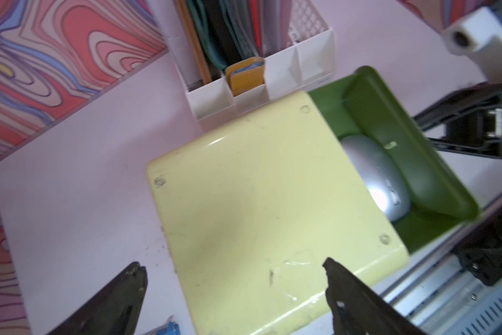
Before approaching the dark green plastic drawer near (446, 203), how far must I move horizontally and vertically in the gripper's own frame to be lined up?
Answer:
Right by 24.4 cm, down by 4.4 cm.
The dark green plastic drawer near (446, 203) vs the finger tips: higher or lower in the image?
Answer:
Higher.
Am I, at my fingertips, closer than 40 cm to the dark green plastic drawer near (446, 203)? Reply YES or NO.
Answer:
YES.
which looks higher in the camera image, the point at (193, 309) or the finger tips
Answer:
The finger tips.
